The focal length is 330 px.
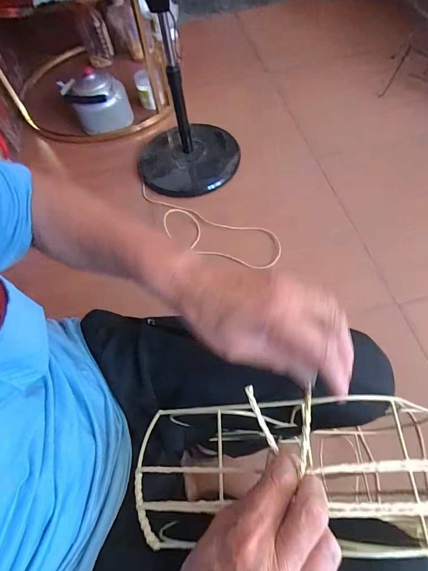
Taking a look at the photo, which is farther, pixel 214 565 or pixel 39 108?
pixel 39 108

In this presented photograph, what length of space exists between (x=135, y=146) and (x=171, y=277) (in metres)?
1.102

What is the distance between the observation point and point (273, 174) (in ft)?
3.546

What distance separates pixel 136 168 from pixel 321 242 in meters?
0.745

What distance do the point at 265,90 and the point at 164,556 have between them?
4.634ft

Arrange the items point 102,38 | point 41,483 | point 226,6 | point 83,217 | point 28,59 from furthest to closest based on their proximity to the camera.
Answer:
1. point 226,6
2. point 102,38
3. point 28,59
4. point 83,217
5. point 41,483

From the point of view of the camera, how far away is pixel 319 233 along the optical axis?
1.087 m

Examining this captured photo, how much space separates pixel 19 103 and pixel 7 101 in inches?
1.65

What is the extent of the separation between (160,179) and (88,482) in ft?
3.558

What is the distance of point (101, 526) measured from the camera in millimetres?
314

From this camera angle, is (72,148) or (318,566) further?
(72,148)

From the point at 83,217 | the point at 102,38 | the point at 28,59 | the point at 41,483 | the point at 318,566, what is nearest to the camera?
the point at 318,566

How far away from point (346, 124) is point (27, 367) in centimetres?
151.2

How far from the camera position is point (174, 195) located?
1114 millimetres

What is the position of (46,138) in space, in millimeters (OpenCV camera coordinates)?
(-650, -571, 1280)

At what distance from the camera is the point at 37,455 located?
28.9cm

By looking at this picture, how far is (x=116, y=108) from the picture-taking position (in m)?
1.186

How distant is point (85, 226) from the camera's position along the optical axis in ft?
1.119

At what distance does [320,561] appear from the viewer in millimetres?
216

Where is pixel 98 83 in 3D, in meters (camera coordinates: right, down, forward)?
(-0.390, -0.681, 1.115)

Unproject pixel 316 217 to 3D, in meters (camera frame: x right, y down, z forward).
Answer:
(0.332, -0.220, 1.071)

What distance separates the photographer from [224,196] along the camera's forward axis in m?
1.117

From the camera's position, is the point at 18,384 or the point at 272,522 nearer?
the point at 272,522
